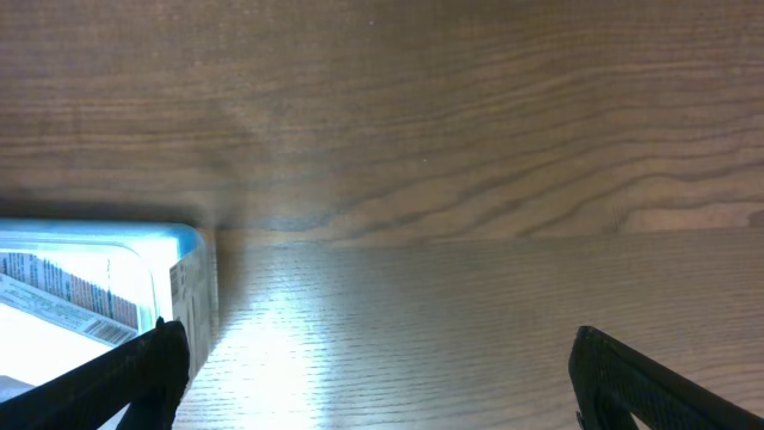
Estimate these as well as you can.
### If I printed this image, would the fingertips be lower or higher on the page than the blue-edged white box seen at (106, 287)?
lower

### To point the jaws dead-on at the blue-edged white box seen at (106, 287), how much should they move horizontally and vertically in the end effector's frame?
left 17.8 centimeters / down 7.6 centimeters

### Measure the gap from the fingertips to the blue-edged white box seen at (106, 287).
about 23.5 centimeters

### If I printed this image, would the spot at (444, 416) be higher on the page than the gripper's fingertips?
no

